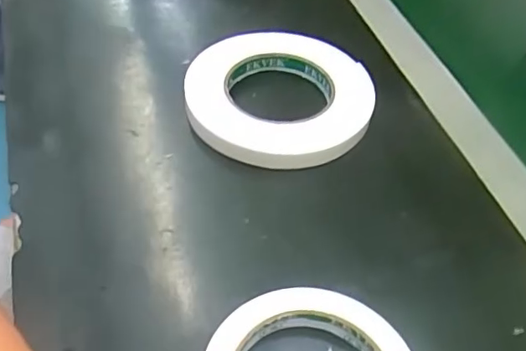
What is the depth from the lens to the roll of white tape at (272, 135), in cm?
38.1
